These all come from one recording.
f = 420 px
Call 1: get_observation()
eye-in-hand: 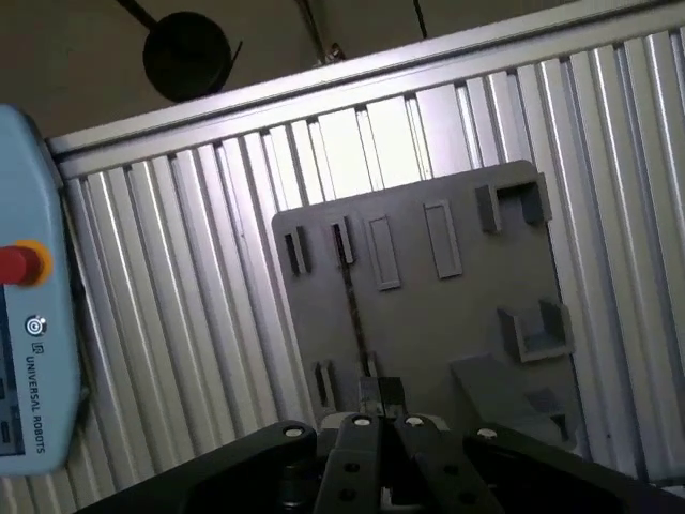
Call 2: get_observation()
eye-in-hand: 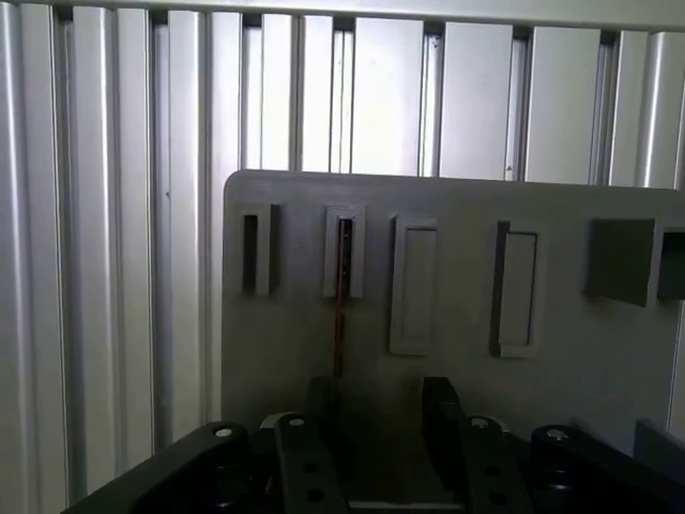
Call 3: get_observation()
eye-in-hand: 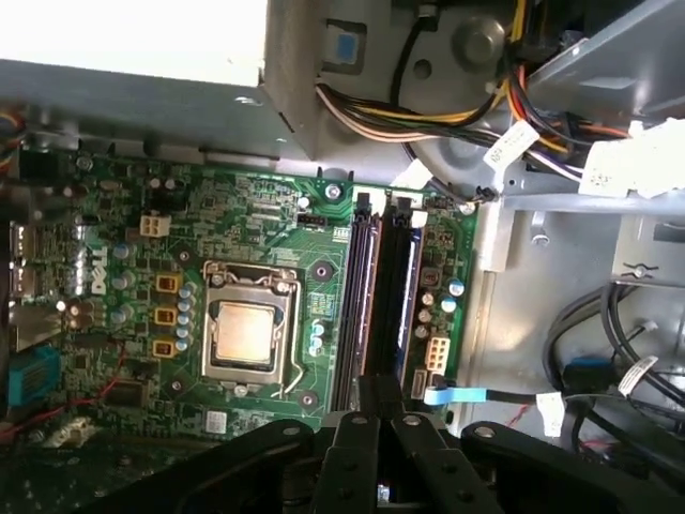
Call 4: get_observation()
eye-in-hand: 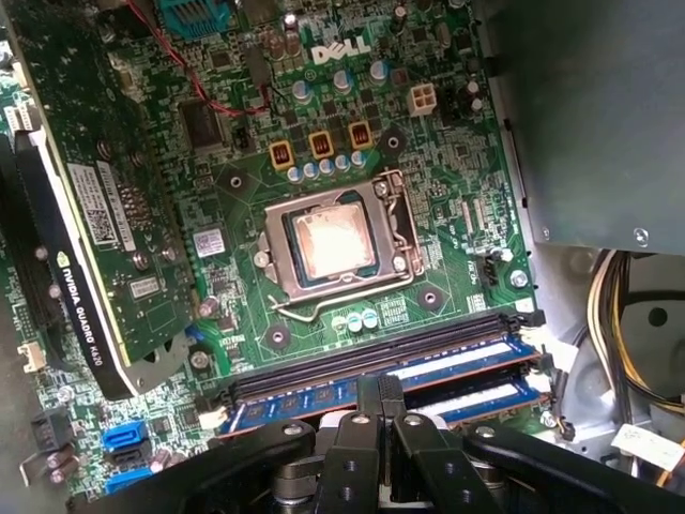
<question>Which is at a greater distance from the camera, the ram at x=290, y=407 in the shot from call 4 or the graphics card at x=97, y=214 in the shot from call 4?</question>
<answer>The ram</answer>
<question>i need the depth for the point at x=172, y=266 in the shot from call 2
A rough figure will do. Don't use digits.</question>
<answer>Seven inches</answer>
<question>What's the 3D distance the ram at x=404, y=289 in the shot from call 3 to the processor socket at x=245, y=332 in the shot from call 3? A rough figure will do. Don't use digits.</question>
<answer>Three inches</answer>
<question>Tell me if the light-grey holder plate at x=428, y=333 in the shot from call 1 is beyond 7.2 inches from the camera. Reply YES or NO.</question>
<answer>YES</answer>
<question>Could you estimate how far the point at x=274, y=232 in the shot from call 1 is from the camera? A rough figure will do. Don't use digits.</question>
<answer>Thirteen inches</answer>
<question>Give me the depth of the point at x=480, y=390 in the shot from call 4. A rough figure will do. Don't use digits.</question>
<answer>Seven inches</answer>
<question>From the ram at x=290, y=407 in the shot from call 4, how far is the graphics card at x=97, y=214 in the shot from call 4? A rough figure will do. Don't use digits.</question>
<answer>Four inches</answer>
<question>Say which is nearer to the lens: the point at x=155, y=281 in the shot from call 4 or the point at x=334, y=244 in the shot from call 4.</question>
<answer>The point at x=155, y=281 in the shot from call 4</answer>
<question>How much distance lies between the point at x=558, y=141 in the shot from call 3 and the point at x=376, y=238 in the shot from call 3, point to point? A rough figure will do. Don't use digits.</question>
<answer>Four inches</answer>
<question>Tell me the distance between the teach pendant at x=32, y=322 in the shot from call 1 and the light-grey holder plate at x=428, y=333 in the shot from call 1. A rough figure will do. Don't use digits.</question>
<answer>Twelve inches</answer>
